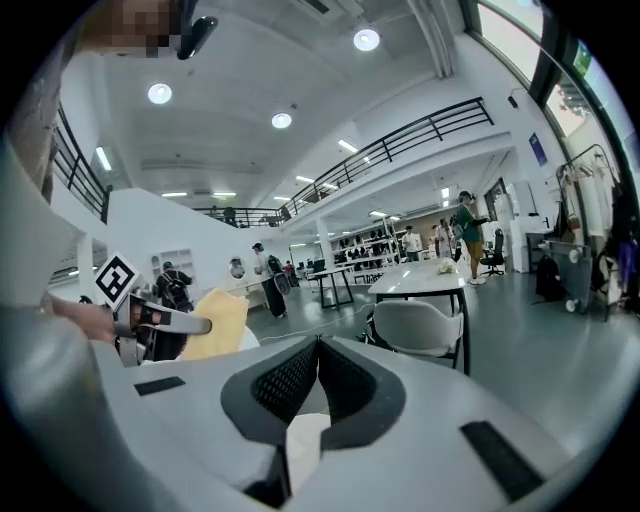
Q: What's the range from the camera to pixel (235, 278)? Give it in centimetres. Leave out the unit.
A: 344.5
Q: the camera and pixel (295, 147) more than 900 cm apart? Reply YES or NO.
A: NO.
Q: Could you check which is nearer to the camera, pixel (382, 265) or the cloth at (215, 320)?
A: cloth at (215, 320)
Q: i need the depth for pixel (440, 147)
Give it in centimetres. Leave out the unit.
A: 203.5
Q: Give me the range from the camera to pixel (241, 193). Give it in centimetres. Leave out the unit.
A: 670.7
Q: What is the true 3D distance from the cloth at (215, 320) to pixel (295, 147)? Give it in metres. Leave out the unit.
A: 6.201
